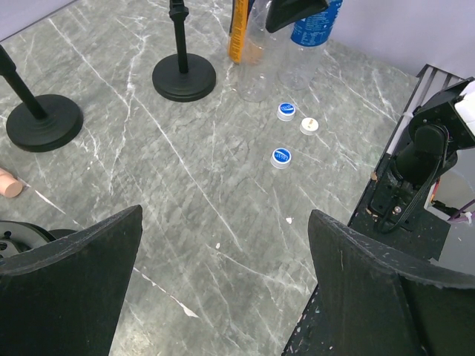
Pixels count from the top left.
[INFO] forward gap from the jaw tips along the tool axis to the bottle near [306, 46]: 37.8 cm
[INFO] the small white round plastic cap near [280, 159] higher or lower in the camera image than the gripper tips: Higher
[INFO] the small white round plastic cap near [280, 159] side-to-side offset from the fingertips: Right: 7.1 cm
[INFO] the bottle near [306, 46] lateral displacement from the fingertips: Right: 11.2 cm
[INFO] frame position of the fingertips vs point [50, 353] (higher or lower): Higher
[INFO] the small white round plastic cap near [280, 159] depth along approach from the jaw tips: 22.9 cm
